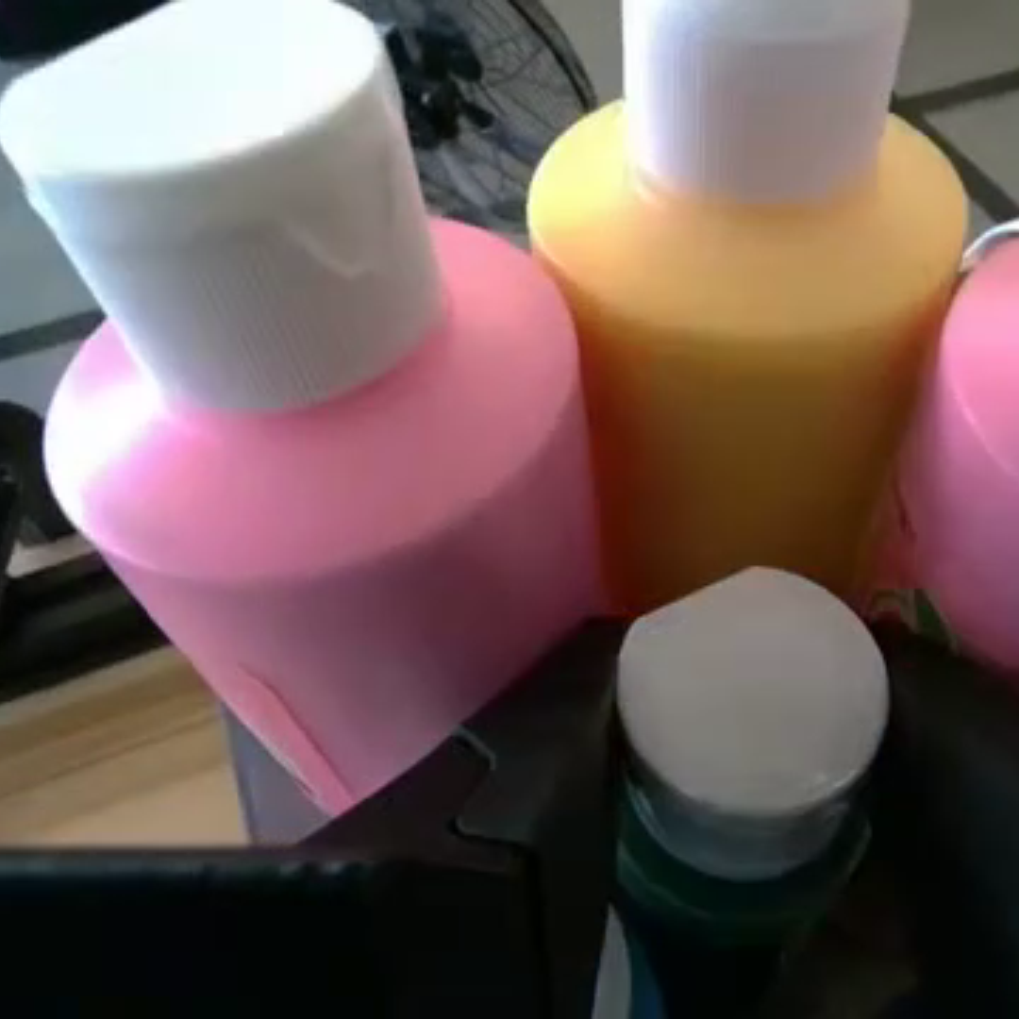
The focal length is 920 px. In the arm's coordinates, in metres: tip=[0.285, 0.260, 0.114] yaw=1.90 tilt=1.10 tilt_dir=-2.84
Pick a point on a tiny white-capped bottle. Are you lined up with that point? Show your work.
Tiny white-capped bottle: pixel (751, 694)
Spot straight below the gripper: (736, 676)
Error right in the picture ≈ -0.002 m
Error up in the picture ≈ -0.014 m
Picture right, in the arm's axes = (cos(yaw), sin(yaw)) = (cos(1.90), sin(1.90)) = (-0.323, 0.946)
Picture up, in the arm's axes = (-sin(yaw), cos(yaw)) = (-0.946, -0.323)
Move = error right * picture right + error up * picture up = -0.002 * (-0.323, 0.946) + (-0.014) * (-0.946, -0.323) = (0.014, 0.003) m
Target = tip + move = (0.285, 0.260) + (0.014, 0.003) = (0.299, 0.263) m
Length of the move = sqrt(0.014^2 + 0.003^2) = 0.014 m
Lined up (within 0.02 m)? 0.014 < 0.02, so yes
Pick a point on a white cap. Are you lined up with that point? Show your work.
White cap: pixel (717, 850)
Spot straight below the gripper: (736, 676)
Error right in the picture ≈ -0.004 m
Error up in the picture ≈ -0.024 m
Picture right, in the arm's axes = (cos(yaw), sin(yaw)) = (cos(1.90), sin(1.90)) = (-0.323, 0.946)
Picture up, in the arm's axes = (-sin(yaw), cos(yaw)) = (-0.946, -0.323)
Move = error right * picture right + error up * picture up = -0.004 * (-0.323, 0.946) + (-0.024) * (-0.946, -0.323) = (0.024, 0.004) m
Target = tip + move = (0.285, 0.260) + (0.024, 0.004) = (0.309, 0.264) m
Length of the move = sqrt(0.024^2 + 0.004^2) = 0.024 m
Lined up (within 0.02 m)? 0.024 >= 0.02, so no
